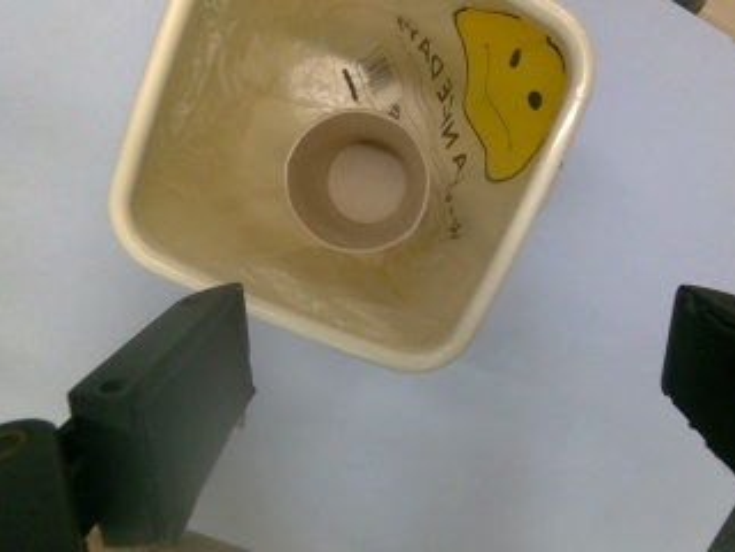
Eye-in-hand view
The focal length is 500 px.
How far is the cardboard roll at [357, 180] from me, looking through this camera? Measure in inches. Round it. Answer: Approximately 13 inches
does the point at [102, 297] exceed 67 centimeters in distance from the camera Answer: No
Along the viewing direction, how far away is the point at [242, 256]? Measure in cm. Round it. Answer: Approximately 25 centimeters
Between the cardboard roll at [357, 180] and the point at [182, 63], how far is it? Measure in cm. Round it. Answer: Approximately 15 centimeters
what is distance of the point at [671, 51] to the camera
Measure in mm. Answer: Approximately 309 millimeters
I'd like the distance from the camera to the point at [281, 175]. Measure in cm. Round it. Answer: Approximately 33 centimeters
